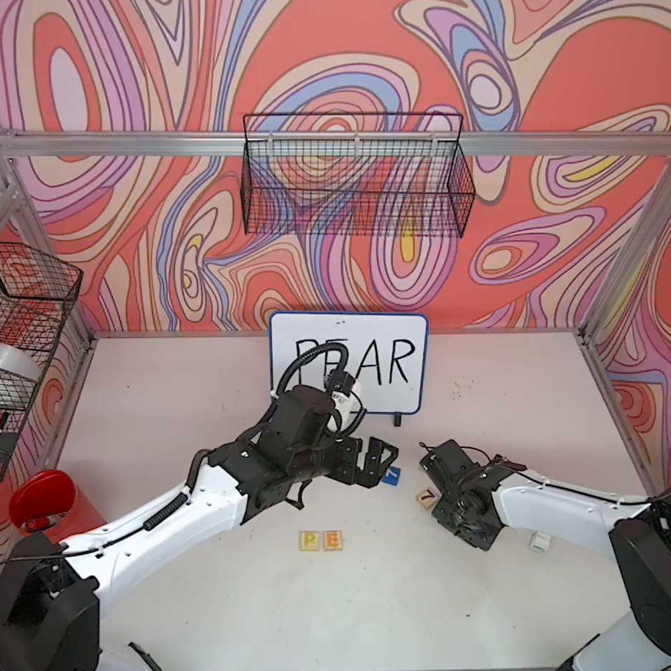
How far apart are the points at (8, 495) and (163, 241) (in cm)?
56.0
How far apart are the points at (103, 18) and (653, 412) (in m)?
1.180
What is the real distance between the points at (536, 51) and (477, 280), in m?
0.446
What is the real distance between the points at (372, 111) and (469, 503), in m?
0.662
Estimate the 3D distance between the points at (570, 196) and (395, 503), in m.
0.677
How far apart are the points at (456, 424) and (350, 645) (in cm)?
47.2
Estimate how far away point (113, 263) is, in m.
1.116
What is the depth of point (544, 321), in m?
1.266
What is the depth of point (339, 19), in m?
0.800
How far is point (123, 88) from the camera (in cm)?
86.4
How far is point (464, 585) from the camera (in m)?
0.866
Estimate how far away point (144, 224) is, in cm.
105.1
